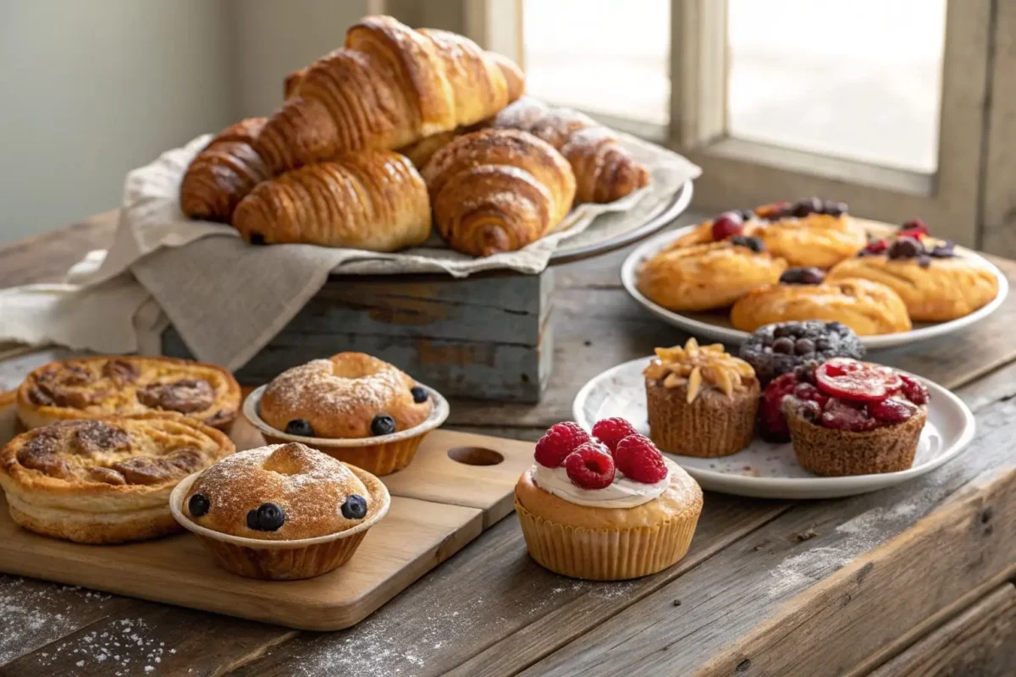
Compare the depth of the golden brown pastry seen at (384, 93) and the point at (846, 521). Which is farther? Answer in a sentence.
The farther one is the golden brown pastry seen at (384, 93).
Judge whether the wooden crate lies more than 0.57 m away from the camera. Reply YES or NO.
YES
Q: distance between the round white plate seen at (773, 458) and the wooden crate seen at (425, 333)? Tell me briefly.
About 0.201 m, straight-line.
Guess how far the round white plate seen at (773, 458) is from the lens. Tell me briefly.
Around 0.991 m.
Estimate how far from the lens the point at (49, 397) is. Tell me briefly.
Roughly 0.998 m.
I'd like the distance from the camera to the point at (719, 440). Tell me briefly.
Roughly 0.981 m.
